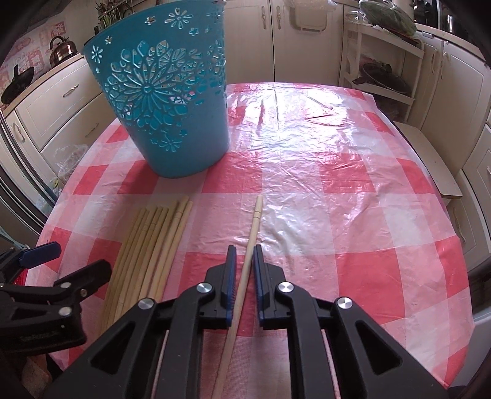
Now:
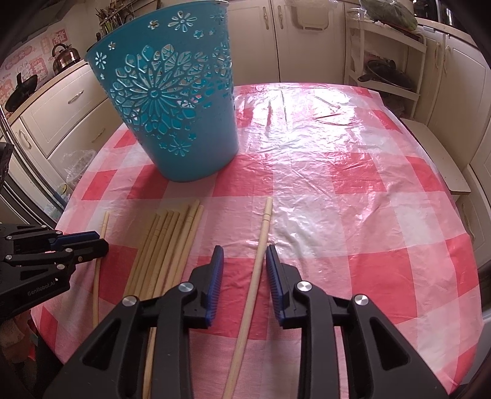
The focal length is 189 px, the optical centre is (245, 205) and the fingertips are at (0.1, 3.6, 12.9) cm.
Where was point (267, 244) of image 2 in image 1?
[256, 241]
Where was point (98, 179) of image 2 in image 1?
[90, 173]
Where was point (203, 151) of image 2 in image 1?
[194, 148]
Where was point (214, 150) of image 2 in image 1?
[205, 147]
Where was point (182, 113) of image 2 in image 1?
[174, 109]
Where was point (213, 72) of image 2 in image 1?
[206, 70]
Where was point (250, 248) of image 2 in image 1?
[238, 245]
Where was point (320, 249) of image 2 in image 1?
[308, 248]
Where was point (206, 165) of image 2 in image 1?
[197, 162]
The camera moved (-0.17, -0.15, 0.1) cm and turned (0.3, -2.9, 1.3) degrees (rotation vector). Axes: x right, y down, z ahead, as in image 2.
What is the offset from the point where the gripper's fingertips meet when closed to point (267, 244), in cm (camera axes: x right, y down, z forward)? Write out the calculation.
Match in image 1: (256, 241)
Lens distortion: small
With the camera's turn undone = (256, 241) rotated by (-0.3, 2.9, -1.3) degrees = (266, 242)
Parallax in y = 242 - 244 = -2 px, too small to triangulate
Estimated depth: about 13.5 cm
Right of the camera = (x - centre x) * depth / focal length = (267 - 245) * 13.5 / 189 = 1.6 cm
Down from the camera = (y - centre y) * depth / focal length = (244 - 205) * 13.5 / 189 = 2.8 cm
From the fingertips = (right, down, depth) - fingertips = (1.6, 2.8, 13.5) - (0.1, 3.6, 12.9) = (1.5, -0.8, 0.6) cm
Would the fingertips close on that exact spot? maybe
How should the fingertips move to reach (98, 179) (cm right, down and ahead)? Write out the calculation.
Match in image 1: (90, 173)
Lens distortion: too large to triangulate
Estimated depth: about 22.6 cm
Right of the camera: about -22.8 cm
Down from the camera: about -4.1 cm
From the fingertips = (right, down, depth) - fingertips = (-22.8, -4.1, 22.6) - (0.1, 3.6, 12.9) = (-22.9, -7.7, 9.7) cm
Would the fingertips close on that exact spot? no
